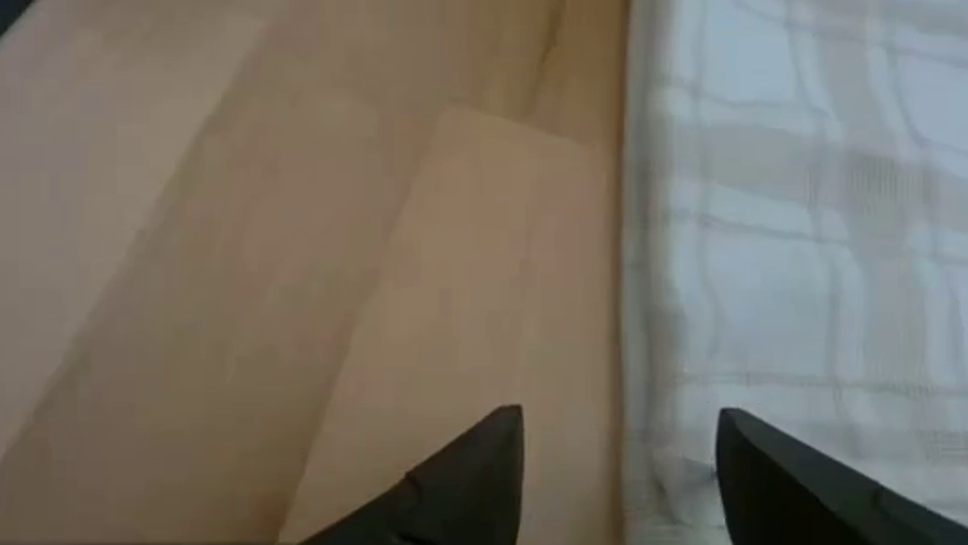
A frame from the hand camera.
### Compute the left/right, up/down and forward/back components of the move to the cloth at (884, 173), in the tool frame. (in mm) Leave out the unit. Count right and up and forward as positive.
83, 38, 80

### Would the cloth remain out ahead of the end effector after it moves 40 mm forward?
yep

